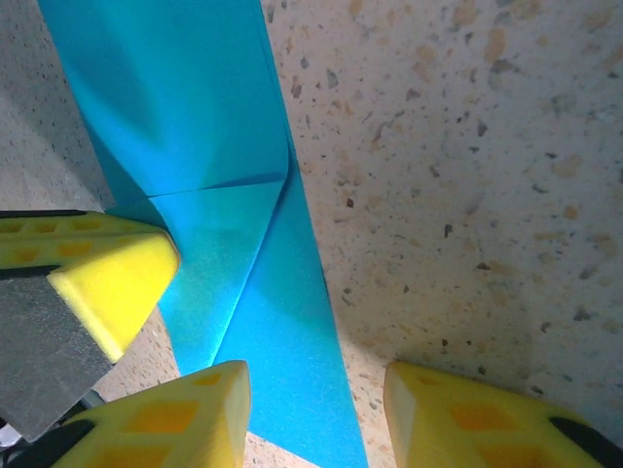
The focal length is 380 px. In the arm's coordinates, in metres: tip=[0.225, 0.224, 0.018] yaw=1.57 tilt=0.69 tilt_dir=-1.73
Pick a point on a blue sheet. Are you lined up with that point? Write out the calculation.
Blue sheet: at (173, 78)
Spot straight below the gripper: (344, 357)
Error right in the image ~ -0.059 m
Error up in the image ~ 0.071 m
Image right, in the arm's axes = (cos(yaw), sin(yaw)) = (cos(1.57), sin(1.57)) = (0.001, 1.000)
Image up, in the arm's axes = (-sin(yaw), cos(yaw)) = (-1.000, 0.001)
Move = error right * image right + error up * image up = -0.059 * (0.001, 1.000) + 0.071 * (-1.000, 0.001) = (-0.071, -0.059) m
Target = tip + move = (0.225, 0.224) + (-0.071, -0.059) = (0.154, 0.165) m
Length of the move = sqrt((-0.071)**2 + (-0.059)**2) = 0.092 m
Lined up (within 0.02 m)? 0.092 >= 0.02, so no
